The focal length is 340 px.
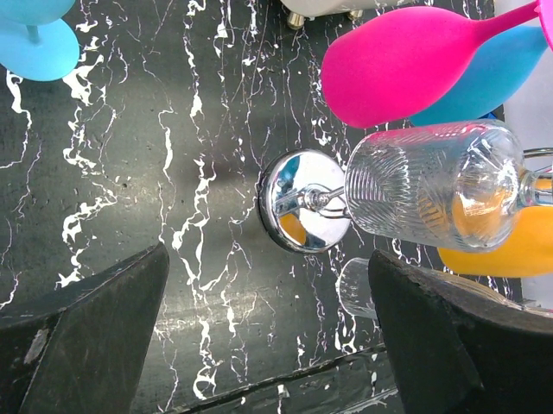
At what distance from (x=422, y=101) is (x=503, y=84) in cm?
9.4

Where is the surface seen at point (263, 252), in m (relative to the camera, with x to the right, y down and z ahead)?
(-0.008, 0.055, 0.436)

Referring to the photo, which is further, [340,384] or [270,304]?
[340,384]

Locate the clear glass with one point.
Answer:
[441, 191]

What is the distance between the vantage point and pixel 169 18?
1.306 feet

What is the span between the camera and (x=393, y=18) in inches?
9.19

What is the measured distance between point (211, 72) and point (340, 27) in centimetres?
24.6

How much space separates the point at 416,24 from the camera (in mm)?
220

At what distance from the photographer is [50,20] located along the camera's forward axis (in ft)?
0.825

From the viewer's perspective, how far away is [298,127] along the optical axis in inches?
18.79

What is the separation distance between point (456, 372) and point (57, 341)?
0.298 ft

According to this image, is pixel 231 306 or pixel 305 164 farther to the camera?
pixel 305 164

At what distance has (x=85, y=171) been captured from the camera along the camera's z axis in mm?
343

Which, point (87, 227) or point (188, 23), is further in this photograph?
point (188, 23)

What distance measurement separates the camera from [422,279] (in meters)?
0.102

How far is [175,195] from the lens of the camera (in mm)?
386

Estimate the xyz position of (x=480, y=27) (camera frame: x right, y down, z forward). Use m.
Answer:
(0.124, -0.107, 0.197)

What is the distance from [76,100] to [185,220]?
0.548 feet
